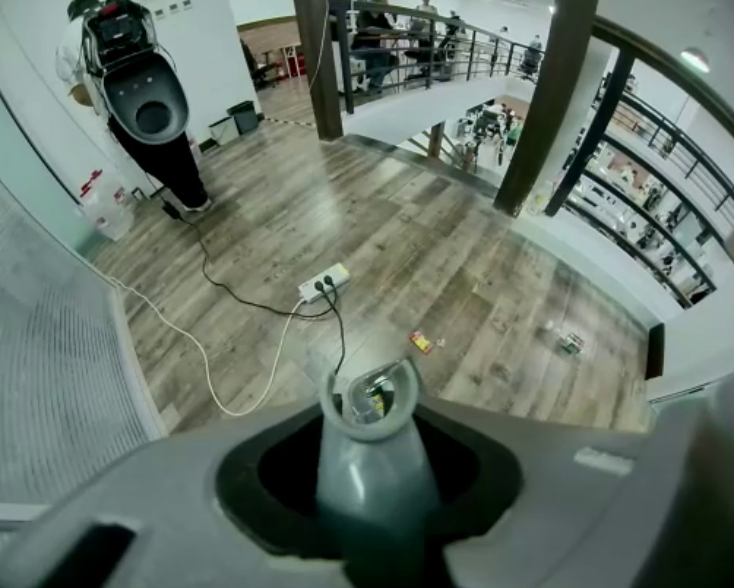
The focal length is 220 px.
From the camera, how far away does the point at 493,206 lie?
43.34 inches

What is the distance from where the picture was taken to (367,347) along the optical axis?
766 millimetres

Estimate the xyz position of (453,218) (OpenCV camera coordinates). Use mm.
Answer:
(446, -383, 1059)

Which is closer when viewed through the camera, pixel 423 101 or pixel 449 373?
pixel 449 373

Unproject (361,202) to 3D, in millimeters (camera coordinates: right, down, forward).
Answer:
(-25, -495, 1139)

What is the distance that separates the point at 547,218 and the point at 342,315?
112.3cm

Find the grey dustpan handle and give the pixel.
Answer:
(369, 467)

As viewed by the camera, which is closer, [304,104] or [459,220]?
[459,220]

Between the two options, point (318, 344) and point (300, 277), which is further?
point (300, 277)

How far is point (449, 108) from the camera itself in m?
2.553

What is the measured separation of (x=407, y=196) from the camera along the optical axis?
1154 millimetres

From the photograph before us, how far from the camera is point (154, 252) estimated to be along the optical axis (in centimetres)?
106.8

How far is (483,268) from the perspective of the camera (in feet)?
2.982

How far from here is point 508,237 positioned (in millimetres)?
992

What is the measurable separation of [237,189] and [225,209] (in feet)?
0.717

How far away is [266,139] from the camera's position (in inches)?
67.24

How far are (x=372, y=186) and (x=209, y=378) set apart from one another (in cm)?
125.4

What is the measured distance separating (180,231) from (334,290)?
46.08 inches
